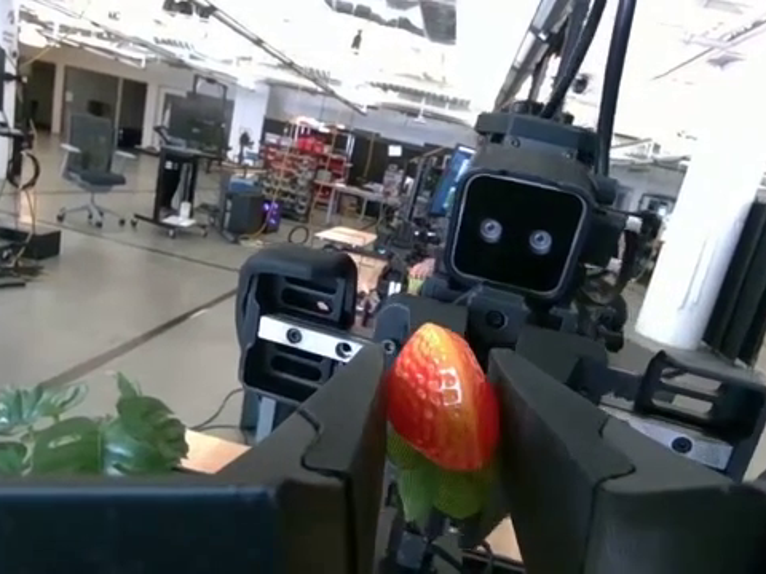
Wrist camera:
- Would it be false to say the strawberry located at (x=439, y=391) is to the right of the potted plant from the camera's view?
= no
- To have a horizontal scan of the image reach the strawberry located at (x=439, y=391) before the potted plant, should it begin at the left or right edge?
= right
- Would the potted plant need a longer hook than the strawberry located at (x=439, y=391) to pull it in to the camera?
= yes
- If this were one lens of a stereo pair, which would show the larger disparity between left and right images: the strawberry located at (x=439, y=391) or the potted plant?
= the strawberry
